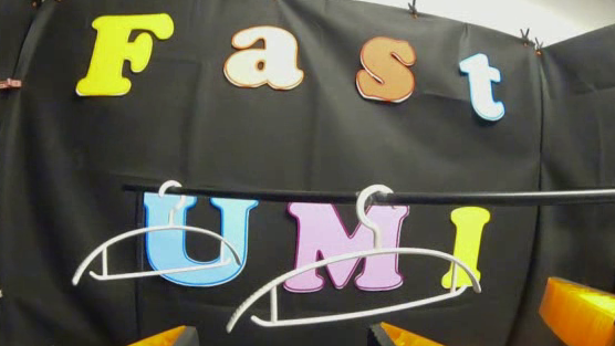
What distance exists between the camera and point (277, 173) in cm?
97.5

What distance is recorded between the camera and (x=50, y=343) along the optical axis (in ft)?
2.556

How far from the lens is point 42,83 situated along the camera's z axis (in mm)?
845

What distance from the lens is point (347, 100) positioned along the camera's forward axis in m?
1.026

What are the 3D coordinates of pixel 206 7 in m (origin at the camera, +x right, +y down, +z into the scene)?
(-0.318, -0.608, 0.990)

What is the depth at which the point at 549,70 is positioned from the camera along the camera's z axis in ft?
3.592

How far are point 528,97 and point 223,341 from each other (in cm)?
137.2

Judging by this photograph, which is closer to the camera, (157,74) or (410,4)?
(157,74)

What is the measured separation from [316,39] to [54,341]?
1393mm

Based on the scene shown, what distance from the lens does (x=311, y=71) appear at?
1016 mm

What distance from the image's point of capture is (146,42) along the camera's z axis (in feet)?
3.056

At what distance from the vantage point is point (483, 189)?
106.4 centimetres

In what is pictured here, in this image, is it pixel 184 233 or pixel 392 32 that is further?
pixel 392 32

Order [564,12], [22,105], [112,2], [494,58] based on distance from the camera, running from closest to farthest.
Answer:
[22,105]
[112,2]
[494,58]
[564,12]

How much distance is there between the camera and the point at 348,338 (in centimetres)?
89.5

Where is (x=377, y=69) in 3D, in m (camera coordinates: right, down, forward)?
(0.224, -0.369, 1.053)

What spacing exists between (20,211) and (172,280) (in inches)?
20.88

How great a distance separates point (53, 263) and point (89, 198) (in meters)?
0.265

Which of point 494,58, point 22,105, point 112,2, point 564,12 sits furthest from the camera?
point 564,12

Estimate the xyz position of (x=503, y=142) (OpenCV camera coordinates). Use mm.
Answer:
(680, -119, 1085)

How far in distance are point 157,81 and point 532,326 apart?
5.106ft

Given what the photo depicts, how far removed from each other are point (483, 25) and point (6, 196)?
1836 mm
